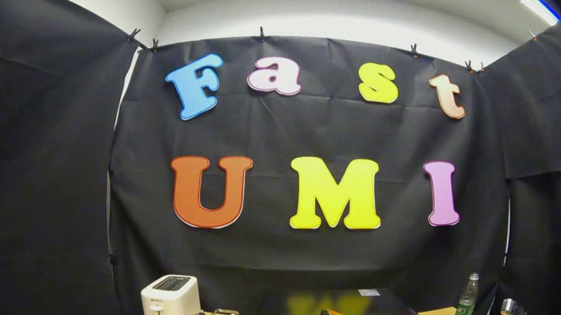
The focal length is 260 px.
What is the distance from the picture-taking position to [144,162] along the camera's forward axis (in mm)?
841

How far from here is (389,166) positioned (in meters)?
0.904

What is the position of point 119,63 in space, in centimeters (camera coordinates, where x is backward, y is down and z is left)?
(-86.4, -51.6, 67.5)

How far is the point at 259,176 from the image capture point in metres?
0.878

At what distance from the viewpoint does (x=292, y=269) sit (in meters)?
0.753

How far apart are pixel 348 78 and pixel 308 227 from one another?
738 mm

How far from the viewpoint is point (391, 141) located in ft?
3.090

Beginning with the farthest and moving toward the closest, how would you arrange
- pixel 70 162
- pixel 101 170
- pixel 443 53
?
pixel 443 53
pixel 101 170
pixel 70 162

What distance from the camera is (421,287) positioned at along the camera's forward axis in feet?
2.364

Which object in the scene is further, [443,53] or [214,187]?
[443,53]

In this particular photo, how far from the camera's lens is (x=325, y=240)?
79.0 cm

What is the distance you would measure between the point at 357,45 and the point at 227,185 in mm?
985

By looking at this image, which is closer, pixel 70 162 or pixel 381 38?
pixel 70 162

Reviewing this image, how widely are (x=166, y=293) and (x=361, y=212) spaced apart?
2.251 feet

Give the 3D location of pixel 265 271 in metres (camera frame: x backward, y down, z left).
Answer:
(-0.752, 0.426, 0.049)

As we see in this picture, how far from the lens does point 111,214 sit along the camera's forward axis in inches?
30.17

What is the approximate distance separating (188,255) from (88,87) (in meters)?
0.822

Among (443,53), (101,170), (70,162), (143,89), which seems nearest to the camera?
(70,162)

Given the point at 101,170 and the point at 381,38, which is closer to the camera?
the point at 101,170

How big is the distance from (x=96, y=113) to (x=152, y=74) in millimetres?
360

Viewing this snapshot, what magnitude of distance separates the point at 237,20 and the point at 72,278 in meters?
1.539

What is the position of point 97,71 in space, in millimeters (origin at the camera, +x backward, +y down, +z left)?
(-749, -444, 699)

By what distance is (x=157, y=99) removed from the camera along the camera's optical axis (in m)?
0.964
